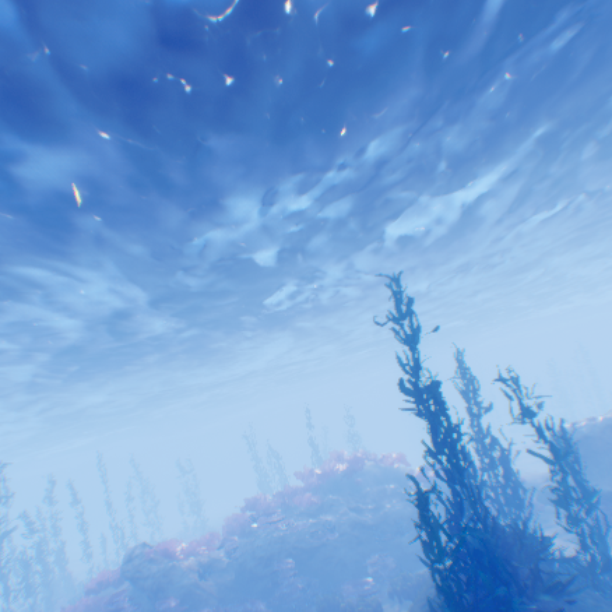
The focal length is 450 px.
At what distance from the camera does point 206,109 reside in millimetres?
9483

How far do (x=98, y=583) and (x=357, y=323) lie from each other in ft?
72.7

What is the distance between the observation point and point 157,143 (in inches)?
391

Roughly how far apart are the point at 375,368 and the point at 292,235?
164ft

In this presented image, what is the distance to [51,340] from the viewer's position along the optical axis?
18716 millimetres

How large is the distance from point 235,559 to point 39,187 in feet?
49.9

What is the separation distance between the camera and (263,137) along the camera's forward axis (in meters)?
10.8

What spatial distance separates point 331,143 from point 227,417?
227 ft

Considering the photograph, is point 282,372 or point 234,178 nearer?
point 234,178

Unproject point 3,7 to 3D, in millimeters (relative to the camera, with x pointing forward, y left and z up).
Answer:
(6638, 4237, 4083)

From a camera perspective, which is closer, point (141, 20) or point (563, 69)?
point (141, 20)

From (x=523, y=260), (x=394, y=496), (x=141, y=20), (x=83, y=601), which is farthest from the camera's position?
(x=523, y=260)

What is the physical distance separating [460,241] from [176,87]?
52.3 ft

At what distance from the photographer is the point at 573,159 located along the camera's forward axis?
55.0 feet

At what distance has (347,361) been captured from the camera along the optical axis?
161 ft

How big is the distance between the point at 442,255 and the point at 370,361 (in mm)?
33442

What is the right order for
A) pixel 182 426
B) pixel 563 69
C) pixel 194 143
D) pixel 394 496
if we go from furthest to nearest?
pixel 182 426 > pixel 394 496 > pixel 563 69 > pixel 194 143

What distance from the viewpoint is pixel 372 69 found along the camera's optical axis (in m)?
9.86

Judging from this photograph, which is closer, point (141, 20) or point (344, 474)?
point (141, 20)

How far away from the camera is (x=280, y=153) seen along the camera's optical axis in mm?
11494

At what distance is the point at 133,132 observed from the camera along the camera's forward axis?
31.0 ft

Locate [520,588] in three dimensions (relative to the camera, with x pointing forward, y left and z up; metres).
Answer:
(7.84, -3.96, -5.27)

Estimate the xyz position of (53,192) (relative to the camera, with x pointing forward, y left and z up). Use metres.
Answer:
(10.34, 5.77, 2.51)
